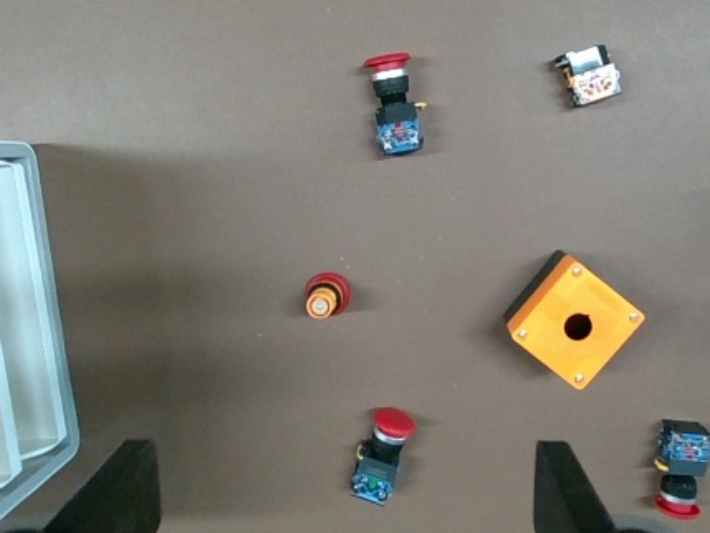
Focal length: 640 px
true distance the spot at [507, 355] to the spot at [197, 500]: 12.5 in
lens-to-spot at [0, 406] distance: 20.1 in
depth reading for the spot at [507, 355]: 21.9 in
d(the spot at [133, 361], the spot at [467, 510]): 13.1 in
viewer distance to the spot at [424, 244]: 21.5 in
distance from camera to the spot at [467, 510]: 23.1 in
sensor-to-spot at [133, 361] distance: 23.4 in
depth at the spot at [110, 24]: 21.3 in
